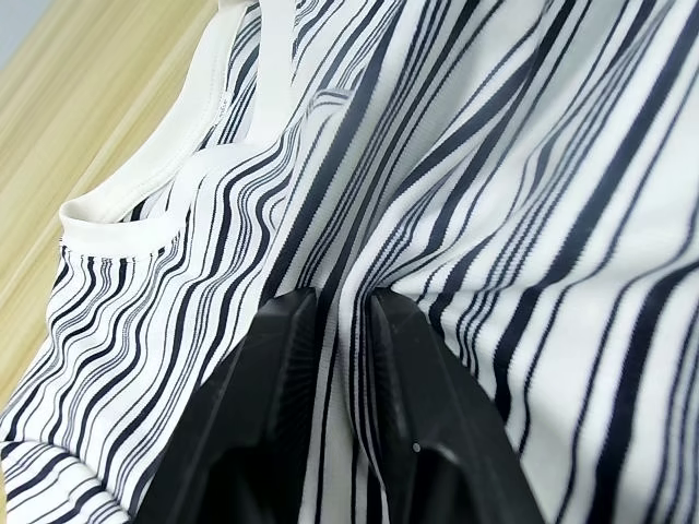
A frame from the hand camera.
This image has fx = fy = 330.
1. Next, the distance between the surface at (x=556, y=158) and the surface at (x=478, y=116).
The distance is about 2.4 cm.
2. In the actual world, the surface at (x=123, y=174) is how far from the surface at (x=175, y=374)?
I'd say 11.8 cm.
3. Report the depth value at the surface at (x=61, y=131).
25.6 cm.
